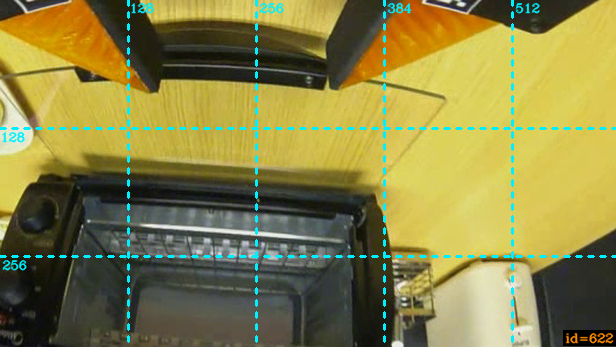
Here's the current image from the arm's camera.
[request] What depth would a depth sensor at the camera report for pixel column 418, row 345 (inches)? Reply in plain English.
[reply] About 28.0 in from the camera.
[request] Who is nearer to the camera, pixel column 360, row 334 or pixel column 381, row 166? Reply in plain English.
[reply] Pixel column 360, row 334 is in front.
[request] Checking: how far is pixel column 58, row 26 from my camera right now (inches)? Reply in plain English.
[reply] It's roughly 3.4 in from the lens.
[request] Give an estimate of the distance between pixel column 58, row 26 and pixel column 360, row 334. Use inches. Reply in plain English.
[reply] Around 11.8 in.
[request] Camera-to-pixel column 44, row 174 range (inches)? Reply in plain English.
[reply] About 11.8 in.
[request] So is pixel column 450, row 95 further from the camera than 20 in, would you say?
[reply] No.
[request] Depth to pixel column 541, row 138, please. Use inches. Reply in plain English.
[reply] About 11.3 in.
